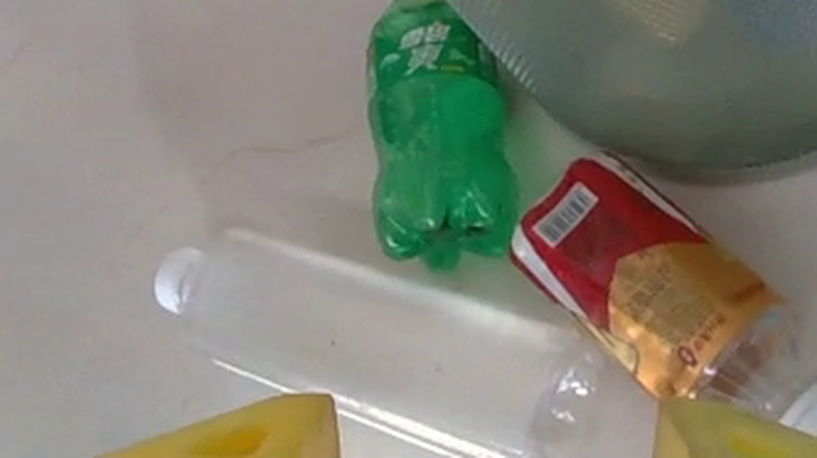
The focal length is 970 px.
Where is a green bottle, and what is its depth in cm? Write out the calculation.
Pixel: (434, 99)
Edges: (369, 112), (505, 108)
Span in the image = √((505 - 369)² + (112 - 108)²) = 136 px
Actual span ≈ 5.9 cm
Distance from the camera = focal length × actual span / span in the image = 970 × 5.9 / 136 = 42.1 cm
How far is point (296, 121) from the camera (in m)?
0.504
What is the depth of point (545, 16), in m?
0.303
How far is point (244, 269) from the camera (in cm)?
40.9
